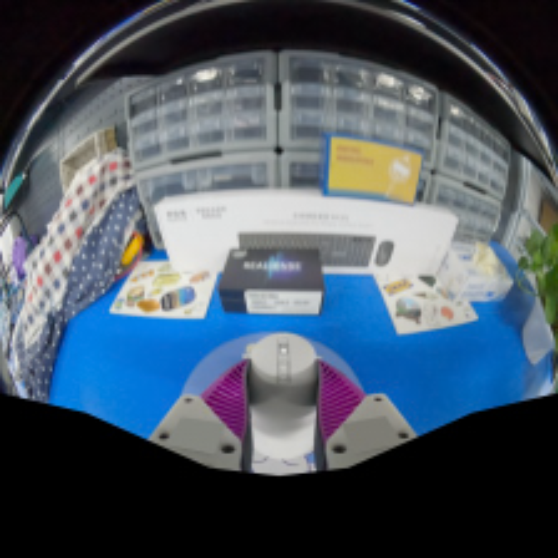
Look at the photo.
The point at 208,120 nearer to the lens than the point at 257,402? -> No
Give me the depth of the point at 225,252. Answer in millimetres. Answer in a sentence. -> The distance between the camera and the point at 225,252 comes out to 357 mm.
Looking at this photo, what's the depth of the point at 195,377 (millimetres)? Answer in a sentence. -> The point at 195,377 appears at a camera distance of 236 mm.
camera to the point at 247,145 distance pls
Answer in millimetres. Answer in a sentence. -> Relative to the camera, the point at 247,145 sits at a depth of 299 mm.
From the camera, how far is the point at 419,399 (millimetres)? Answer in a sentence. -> Seen from the camera, the point at 419,399 lies at a depth of 199 mm.
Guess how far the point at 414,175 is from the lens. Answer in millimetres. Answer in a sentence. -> Seen from the camera, the point at 414,175 lies at a depth of 247 mm.
